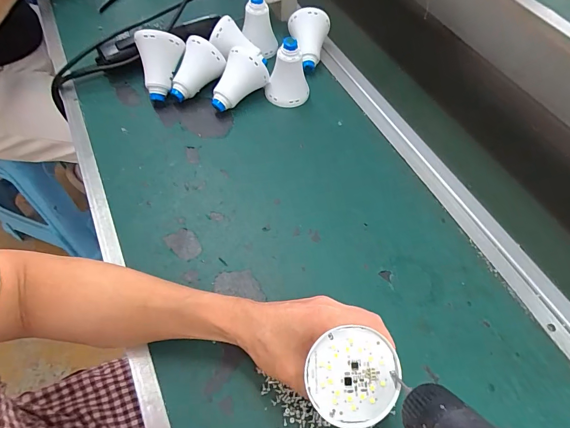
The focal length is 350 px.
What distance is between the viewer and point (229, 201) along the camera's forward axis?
42.4cm

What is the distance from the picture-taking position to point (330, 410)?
0.240m

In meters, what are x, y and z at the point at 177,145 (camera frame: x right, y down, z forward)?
(-0.141, -0.089, 0.464)

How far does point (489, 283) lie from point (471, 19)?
1.491ft

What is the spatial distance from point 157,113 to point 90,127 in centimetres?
9.0

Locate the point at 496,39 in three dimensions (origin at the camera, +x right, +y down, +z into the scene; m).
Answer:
(0.330, -0.272, 0.550)

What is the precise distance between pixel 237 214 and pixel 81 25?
1.693 feet

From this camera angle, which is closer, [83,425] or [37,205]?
[83,425]

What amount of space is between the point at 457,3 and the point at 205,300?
2.061 feet

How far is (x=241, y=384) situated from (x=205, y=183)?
231 millimetres

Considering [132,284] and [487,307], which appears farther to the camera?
[487,307]

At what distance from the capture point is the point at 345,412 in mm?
240

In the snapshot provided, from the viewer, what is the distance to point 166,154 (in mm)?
457

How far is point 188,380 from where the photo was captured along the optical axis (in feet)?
1.038

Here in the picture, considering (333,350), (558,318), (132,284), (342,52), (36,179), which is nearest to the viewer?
(333,350)

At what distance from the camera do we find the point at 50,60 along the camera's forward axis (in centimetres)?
82.2

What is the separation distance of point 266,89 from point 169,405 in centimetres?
40.5

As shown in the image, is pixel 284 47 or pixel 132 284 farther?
pixel 284 47

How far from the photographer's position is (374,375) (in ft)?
0.801

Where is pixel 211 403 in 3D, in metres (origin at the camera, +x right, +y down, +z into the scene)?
(-0.065, 0.166, 0.309)

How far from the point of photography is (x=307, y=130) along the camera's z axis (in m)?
0.487

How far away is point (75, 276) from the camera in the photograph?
11.90 inches

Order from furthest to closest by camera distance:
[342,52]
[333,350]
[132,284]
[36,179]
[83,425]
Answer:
1. [36,179]
2. [342,52]
3. [83,425]
4. [132,284]
5. [333,350]
